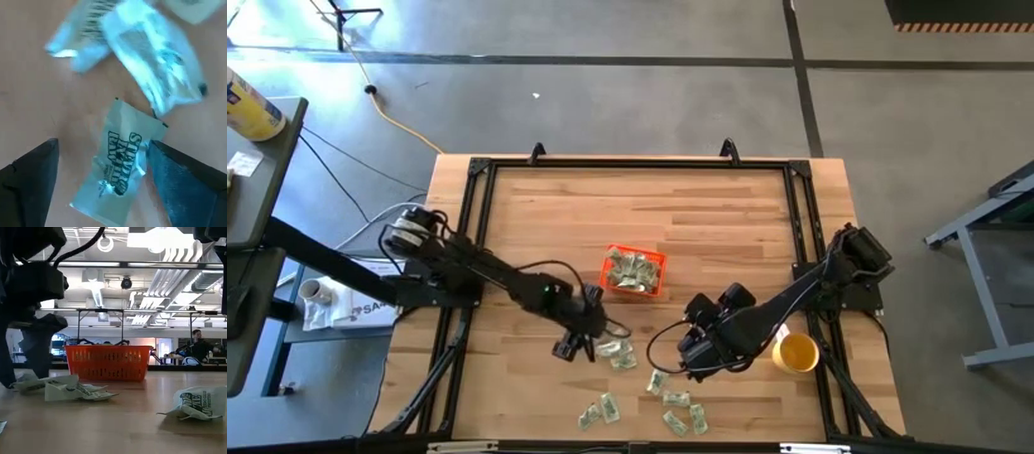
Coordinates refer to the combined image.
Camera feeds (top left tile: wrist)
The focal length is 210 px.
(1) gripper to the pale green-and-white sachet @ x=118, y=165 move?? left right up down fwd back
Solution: right by 0.2 inches, then down by 0.2 inches, then back by 0.2 inches
